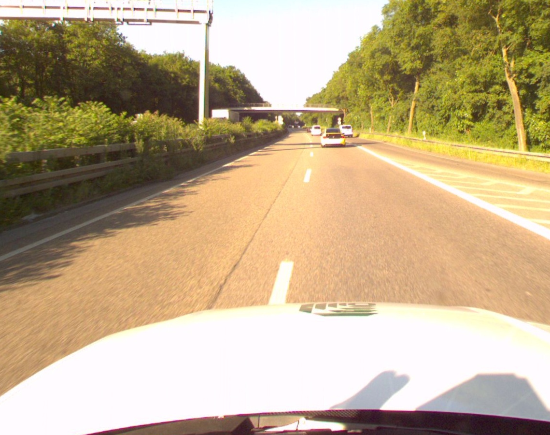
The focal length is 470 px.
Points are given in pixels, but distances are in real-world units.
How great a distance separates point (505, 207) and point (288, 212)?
156 inches

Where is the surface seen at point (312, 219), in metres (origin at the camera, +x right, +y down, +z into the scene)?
(0.65, 0.02, 7.86)

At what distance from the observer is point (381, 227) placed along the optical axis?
691 cm

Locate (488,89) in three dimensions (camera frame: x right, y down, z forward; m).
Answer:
(12.97, -7.45, 26.15)

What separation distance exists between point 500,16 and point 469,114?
792cm

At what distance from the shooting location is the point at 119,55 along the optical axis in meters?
66.8

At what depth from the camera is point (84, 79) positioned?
198 feet

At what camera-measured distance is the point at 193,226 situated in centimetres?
761

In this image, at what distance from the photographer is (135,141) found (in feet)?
47.2

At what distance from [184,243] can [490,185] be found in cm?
864

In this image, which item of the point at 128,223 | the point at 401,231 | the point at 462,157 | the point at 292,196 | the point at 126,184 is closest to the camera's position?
the point at 401,231

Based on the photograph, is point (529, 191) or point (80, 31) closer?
point (529, 191)

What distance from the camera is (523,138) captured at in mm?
23356

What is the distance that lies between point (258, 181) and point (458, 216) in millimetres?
7091

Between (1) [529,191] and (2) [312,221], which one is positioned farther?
(1) [529,191]

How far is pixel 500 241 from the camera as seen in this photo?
19.5ft

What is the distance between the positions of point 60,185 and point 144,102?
69091 millimetres

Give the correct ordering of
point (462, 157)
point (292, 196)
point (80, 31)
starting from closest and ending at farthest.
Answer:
point (292, 196)
point (462, 157)
point (80, 31)

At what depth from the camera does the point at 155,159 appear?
15241mm

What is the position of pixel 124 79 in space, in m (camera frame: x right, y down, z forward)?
(-20.36, -18.74, 64.91)

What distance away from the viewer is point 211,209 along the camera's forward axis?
9.32 metres

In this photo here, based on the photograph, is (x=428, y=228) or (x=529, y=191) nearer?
(x=428, y=228)

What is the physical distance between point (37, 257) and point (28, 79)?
60.1 metres
